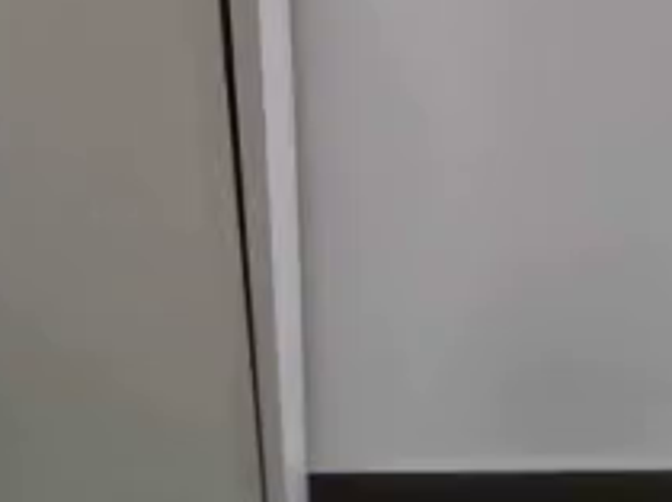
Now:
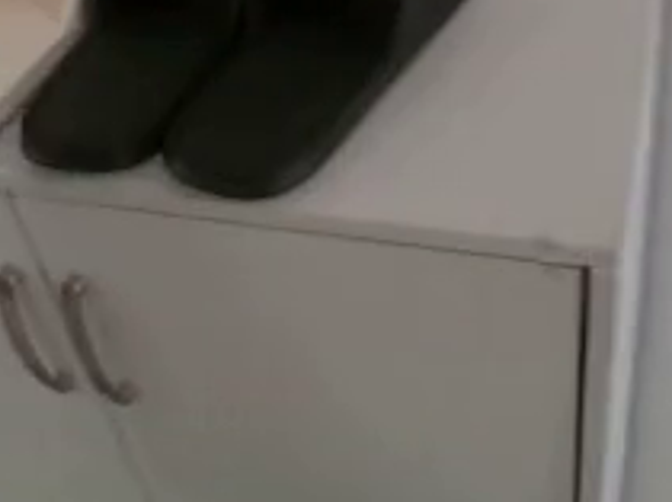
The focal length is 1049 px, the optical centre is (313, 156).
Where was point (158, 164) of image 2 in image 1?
out of view
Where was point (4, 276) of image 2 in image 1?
out of view
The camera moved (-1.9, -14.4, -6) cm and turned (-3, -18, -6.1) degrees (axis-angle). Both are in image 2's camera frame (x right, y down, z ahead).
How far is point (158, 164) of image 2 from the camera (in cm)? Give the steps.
Same point in image 1: out of view, so can't triangulate
Depth by eye ~ 52.6 cm
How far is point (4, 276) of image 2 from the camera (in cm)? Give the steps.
Same point in image 1: out of view, so can't triangulate
Depth by eye ~ 58.7 cm
